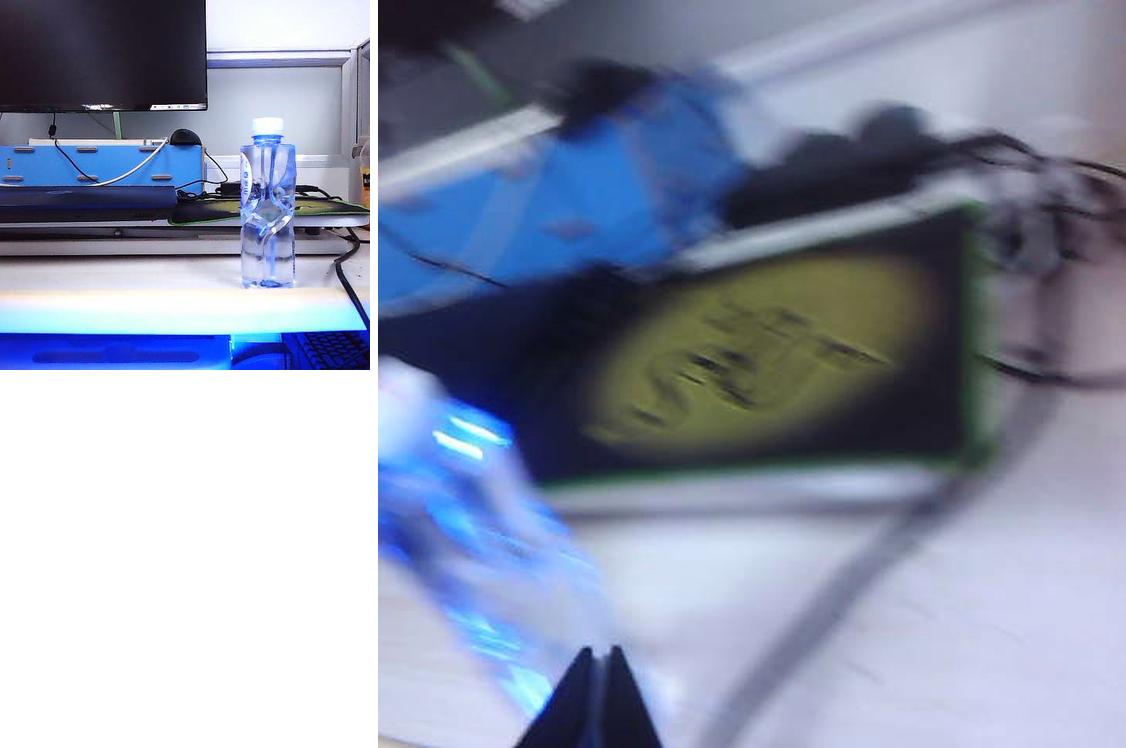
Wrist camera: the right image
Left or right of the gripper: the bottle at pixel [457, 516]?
Left
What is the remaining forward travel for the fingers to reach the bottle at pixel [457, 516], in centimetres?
11.1 cm
